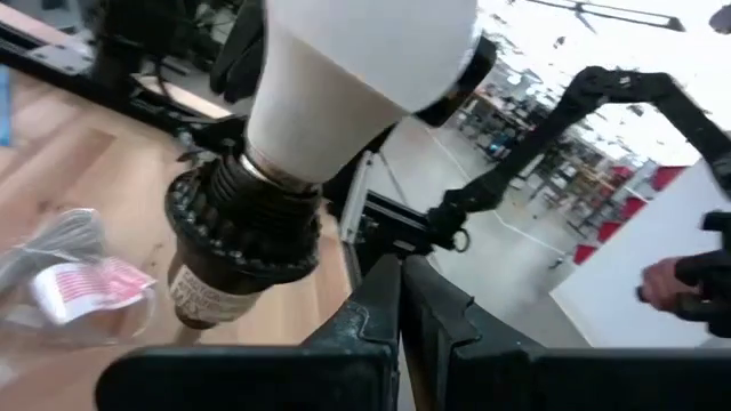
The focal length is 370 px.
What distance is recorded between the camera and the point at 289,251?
0.20m

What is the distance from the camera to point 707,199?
2515 mm

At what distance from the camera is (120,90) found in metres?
0.49

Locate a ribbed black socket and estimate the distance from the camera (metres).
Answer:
(242, 223), 0.187 metres

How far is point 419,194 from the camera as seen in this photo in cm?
333.6

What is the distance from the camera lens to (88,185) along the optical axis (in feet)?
1.22

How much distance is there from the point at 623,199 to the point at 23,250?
4567 millimetres

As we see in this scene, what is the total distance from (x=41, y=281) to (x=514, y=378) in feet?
1.05

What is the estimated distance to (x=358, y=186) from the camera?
594 mm

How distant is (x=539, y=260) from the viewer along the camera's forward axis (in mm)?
4054

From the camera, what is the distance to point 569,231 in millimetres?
4319

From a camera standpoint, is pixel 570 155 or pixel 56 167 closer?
pixel 56 167

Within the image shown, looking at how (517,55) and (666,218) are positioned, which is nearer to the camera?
(666,218)

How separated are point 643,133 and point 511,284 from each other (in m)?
2.40

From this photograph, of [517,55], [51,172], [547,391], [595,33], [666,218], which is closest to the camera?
[547,391]

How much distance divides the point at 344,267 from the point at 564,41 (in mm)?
4733

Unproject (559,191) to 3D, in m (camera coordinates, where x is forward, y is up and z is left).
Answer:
(4.597, 0.215, -2.385)

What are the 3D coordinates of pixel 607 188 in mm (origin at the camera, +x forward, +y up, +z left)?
(4163, 222, -2711)

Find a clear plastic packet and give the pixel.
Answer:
[71, 274]
